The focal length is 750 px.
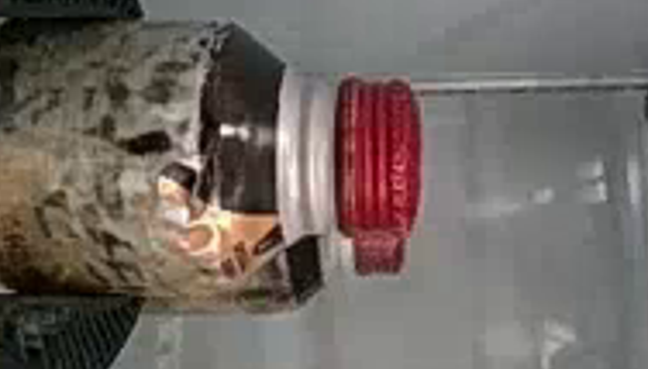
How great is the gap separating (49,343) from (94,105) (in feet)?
0.15

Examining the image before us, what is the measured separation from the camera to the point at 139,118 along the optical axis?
15.0cm

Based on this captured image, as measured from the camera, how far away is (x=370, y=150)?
0.16 m

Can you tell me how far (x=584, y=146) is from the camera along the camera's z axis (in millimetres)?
437

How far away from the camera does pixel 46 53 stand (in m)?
0.16

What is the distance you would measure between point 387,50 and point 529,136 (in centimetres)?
13.4

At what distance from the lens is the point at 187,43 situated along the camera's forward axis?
15.7 cm

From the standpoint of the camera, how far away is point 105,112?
153 mm

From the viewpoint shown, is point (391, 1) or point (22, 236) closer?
point (22, 236)

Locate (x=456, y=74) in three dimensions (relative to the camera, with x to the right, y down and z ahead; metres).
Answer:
(0.071, -0.059, 0.395)

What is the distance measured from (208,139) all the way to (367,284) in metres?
0.31

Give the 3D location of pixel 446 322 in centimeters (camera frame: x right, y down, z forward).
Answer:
(7.3, 8.1, 44.3)

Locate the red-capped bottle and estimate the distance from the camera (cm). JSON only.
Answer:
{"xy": [63, 167], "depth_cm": 15.5}

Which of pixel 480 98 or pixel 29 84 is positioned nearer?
pixel 29 84

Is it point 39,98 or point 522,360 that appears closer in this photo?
point 39,98

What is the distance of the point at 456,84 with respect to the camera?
0.41m

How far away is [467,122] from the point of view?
44.4 cm

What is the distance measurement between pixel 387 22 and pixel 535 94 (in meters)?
0.16
